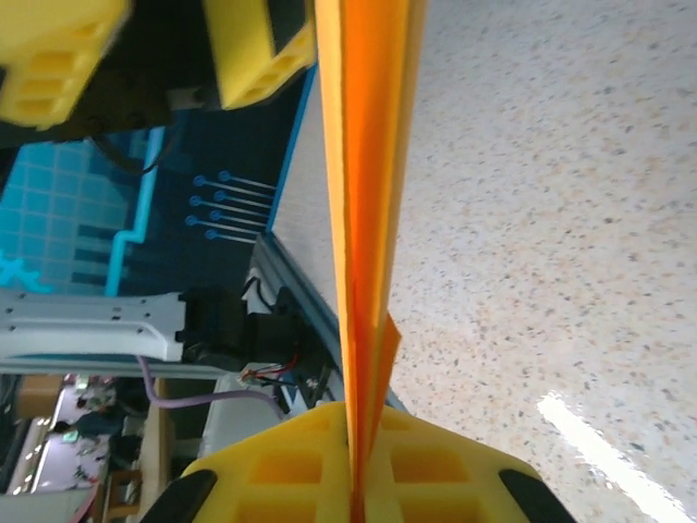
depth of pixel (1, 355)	405 millimeters
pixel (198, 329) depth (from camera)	459 millimeters
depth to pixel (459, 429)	293 millimeters
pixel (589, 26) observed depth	250 millimeters
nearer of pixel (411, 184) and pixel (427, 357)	Pixel (427, 357)
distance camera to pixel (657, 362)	193 millimeters
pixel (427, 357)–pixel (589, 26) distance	244 millimeters
